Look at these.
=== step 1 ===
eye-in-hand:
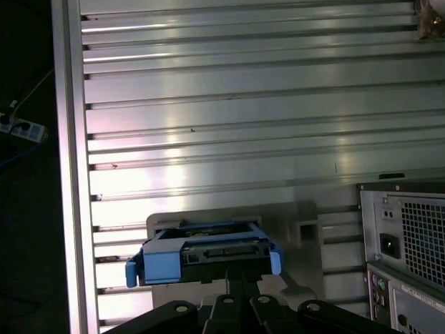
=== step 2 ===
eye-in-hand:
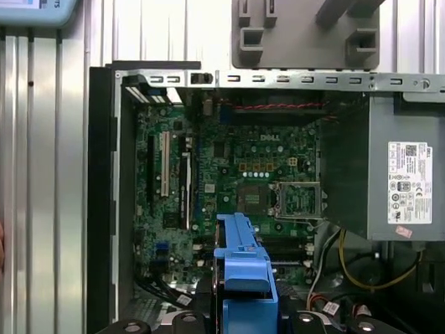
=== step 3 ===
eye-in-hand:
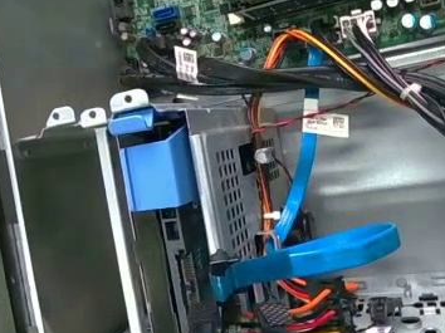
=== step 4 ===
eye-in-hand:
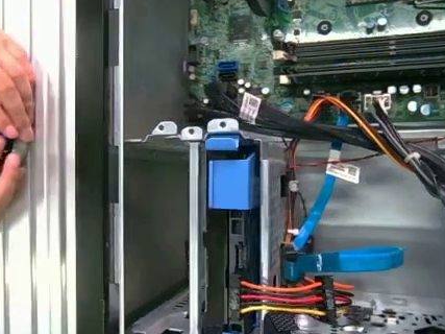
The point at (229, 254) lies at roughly 224 mm from the camera.
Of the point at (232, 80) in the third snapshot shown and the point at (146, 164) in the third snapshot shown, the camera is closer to the point at (146, 164) in the third snapshot shown.
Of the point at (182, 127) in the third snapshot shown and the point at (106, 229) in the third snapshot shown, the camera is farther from the point at (106, 229) in the third snapshot shown.
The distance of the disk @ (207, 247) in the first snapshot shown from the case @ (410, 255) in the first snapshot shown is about 222 mm.
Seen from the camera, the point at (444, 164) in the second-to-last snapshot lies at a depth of 307 mm.
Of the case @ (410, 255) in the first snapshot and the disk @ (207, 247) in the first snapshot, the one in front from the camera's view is the disk.
